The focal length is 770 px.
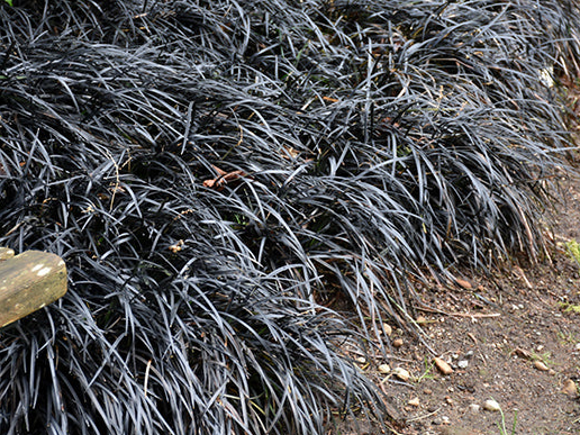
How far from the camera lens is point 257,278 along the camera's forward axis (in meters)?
2.41

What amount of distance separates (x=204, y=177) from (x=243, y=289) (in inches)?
22.8

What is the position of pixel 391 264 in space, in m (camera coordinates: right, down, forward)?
(0.39, 0.18, 2.98)

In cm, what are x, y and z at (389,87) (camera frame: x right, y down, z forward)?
(47, -61, 362)

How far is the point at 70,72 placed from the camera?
2.87 metres

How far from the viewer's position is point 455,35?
398 cm

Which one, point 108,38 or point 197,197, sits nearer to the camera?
point 197,197

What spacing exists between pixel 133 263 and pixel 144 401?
486 millimetres

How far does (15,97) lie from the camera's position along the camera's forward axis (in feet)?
8.96

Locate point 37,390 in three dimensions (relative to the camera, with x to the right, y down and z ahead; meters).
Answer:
(-0.65, 0.44, 1.97)

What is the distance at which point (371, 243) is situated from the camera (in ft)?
9.55

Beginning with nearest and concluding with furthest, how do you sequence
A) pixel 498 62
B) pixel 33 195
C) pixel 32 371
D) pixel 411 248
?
1. pixel 32 371
2. pixel 33 195
3. pixel 411 248
4. pixel 498 62

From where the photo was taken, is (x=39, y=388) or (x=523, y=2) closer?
(x=39, y=388)

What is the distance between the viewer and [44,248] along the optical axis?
226cm

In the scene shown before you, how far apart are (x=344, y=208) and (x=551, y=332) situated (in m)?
0.94

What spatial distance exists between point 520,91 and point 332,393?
229 cm

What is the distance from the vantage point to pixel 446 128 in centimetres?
331

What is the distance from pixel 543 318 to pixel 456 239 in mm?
454

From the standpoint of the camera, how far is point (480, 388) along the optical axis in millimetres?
2651

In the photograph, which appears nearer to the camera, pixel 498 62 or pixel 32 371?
pixel 32 371

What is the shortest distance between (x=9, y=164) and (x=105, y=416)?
3.39 ft

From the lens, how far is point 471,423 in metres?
2.48

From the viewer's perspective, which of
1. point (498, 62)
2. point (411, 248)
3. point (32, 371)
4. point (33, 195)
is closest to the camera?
point (32, 371)
